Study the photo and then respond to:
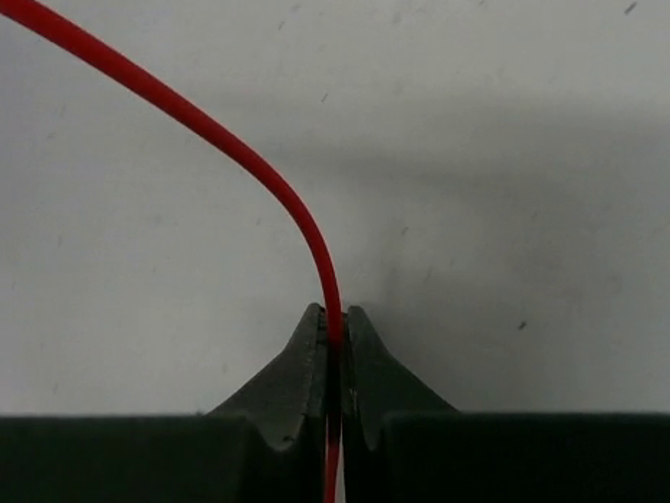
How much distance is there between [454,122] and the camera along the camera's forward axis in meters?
0.138

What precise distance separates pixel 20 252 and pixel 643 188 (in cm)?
23.6

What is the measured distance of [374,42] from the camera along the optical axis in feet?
0.492

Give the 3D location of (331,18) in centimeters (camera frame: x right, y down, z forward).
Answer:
(-0.1, -6.6, 15.8)

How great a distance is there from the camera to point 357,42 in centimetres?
15.3

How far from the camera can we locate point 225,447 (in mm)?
34

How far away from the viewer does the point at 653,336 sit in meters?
0.114

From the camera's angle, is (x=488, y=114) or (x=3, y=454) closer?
(x=3, y=454)

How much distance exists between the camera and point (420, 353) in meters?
0.142

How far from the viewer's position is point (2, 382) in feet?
0.816

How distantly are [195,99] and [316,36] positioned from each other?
0.163 feet

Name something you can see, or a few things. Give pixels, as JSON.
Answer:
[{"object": "cable", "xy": [234, 155]}]

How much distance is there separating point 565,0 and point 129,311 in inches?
6.57

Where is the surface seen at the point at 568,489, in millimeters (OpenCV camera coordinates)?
(13, 13, 32)

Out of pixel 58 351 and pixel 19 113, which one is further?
pixel 19 113

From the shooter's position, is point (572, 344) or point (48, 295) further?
point (48, 295)

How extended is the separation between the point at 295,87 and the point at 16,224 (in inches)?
6.07

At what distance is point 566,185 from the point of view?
4.86 inches
